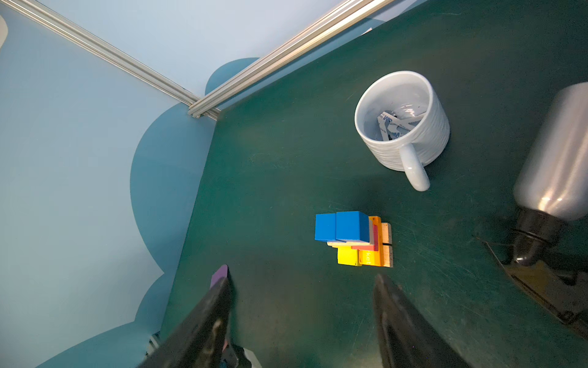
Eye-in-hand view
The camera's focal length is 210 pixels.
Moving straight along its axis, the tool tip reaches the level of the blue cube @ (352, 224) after 12 cm.
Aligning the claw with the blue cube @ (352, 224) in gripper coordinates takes 7 cm right and 7 cm down.
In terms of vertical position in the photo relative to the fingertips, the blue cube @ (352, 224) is further up.
